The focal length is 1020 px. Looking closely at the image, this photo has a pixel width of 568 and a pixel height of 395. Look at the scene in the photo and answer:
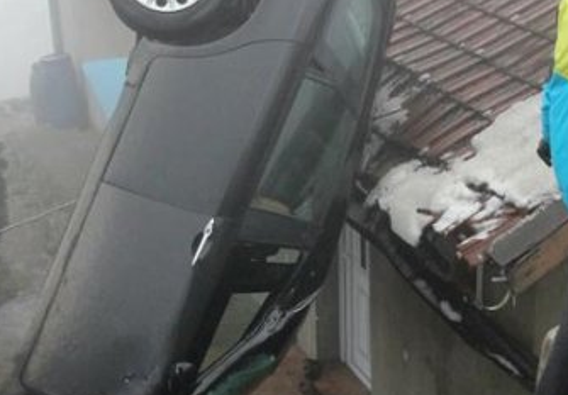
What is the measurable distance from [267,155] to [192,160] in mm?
365

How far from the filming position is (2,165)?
12516 mm

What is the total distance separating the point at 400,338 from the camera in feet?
22.5

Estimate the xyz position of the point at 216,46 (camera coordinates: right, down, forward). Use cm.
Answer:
(-34, -76, 515)

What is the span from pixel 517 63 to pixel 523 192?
1.21 meters

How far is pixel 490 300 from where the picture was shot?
4557 millimetres

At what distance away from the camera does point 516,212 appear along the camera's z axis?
4.38 m

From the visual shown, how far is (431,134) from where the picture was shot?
5313 millimetres

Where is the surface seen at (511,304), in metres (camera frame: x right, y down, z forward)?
(1.14, 0.54, 5.07)

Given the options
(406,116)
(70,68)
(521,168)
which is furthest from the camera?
(70,68)

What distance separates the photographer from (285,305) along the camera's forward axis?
5352 mm

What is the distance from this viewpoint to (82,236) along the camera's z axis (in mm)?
5196

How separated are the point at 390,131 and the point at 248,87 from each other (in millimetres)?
988

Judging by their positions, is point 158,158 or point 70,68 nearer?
point 158,158

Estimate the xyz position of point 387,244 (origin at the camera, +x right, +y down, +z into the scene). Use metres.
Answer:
(0.53, 0.24, 5.19)

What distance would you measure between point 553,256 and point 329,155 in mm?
1433

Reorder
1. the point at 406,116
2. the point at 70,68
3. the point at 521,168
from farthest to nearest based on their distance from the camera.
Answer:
the point at 70,68, the point at 406,116, the point at 521,168

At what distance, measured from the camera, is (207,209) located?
192 inches

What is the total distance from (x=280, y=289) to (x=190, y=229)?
670 mm

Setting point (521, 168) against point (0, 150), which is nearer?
point (521, 168)

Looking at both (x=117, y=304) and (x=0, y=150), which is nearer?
(x=117, y=304)

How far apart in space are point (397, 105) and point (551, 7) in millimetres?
1037

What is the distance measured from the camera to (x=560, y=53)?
293cm
